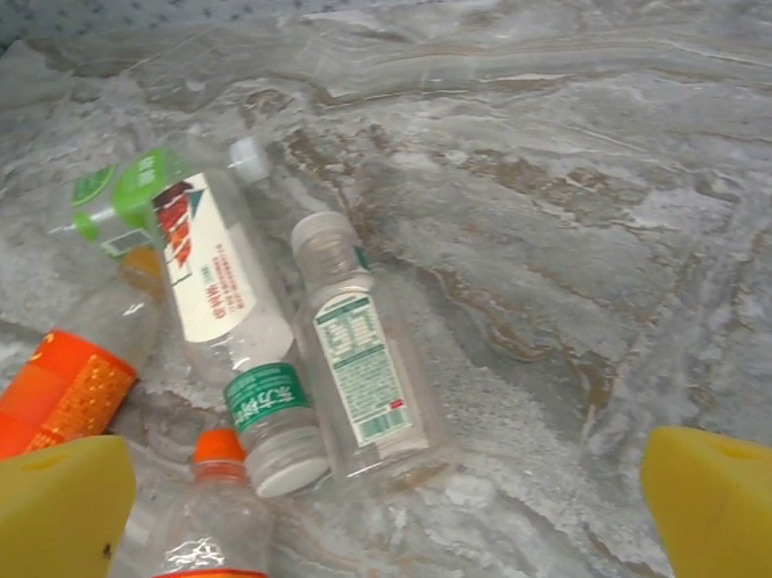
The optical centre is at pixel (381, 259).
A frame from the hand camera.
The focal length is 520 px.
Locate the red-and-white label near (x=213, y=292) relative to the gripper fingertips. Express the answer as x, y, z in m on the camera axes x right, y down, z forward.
(-0.093, -0.017, 0.191)

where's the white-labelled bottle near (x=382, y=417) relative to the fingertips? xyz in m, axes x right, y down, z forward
(-0.001, 0.035, 0.137)

